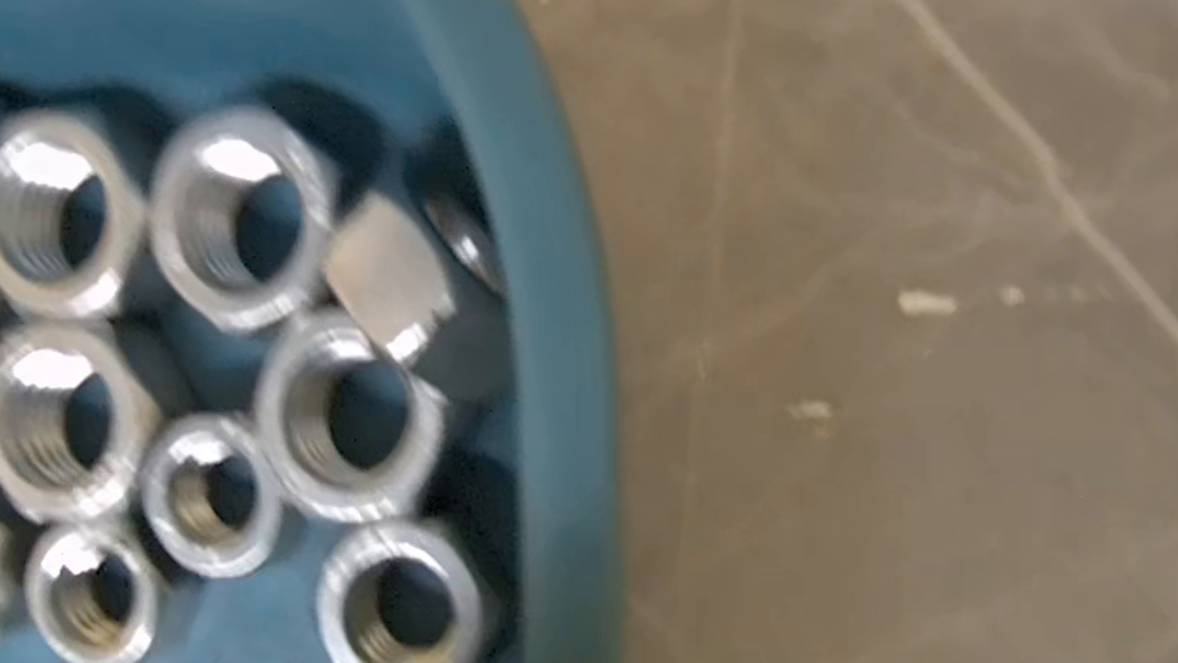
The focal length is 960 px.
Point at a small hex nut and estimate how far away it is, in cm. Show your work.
Position in the image: (413, 293)
Edge pixels: (378, 349), (465, 262)
Span in the image = √((465 − 378)² + (349 − 262)²) = 123 px
True span ≈ 1.4 cm
Distance from the camera = focal length × true span ÷ span in the image = 960 × 1.4 ÷ 123 = 10.9 cm
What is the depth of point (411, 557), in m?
0.121
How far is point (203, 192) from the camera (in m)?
0.124
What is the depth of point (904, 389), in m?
0.116
